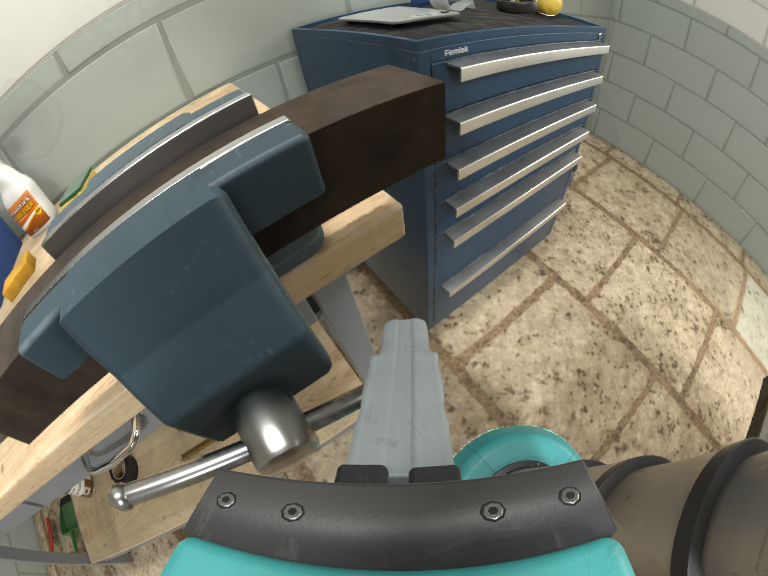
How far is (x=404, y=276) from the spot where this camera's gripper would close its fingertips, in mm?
763

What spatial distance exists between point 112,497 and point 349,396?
0.113 metres

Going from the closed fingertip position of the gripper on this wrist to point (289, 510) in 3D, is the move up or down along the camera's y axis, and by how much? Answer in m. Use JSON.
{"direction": "down", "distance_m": 0.018}

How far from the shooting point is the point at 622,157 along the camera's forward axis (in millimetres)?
1660

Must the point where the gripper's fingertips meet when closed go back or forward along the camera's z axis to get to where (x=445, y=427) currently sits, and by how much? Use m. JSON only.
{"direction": "back", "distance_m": 0.083}

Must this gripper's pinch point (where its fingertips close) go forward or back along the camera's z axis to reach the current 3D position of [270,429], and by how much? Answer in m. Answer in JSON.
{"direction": "back", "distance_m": 0.060}

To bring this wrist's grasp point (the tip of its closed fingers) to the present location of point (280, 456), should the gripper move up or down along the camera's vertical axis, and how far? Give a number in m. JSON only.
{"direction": "down", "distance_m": 0.038}

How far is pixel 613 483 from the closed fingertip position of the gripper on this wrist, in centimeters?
24.0

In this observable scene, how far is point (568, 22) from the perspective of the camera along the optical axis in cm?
51.7

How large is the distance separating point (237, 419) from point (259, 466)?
0.83 inches

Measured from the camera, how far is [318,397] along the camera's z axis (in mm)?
826

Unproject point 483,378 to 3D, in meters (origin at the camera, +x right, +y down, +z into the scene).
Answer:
(0.344, 0.312, 1.039)

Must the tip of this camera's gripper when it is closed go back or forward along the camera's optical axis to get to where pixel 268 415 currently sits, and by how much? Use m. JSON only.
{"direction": "back", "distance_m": 0.056}

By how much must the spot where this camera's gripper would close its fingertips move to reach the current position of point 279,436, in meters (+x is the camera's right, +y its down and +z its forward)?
(-0.050, 0.031, -0.061)

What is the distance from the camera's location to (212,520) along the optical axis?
4.5cm

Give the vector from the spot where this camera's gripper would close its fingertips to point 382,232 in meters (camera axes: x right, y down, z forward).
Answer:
(-0.013, -0.069, 0.092)

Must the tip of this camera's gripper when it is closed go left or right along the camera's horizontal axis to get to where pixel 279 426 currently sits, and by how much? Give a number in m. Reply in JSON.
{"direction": "left", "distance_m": 0.051}

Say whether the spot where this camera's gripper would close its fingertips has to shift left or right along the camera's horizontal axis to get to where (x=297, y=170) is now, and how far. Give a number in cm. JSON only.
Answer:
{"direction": "left", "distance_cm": 4.1}

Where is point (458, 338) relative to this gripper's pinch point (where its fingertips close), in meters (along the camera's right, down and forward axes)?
(0.260, 0.160, 0.969)
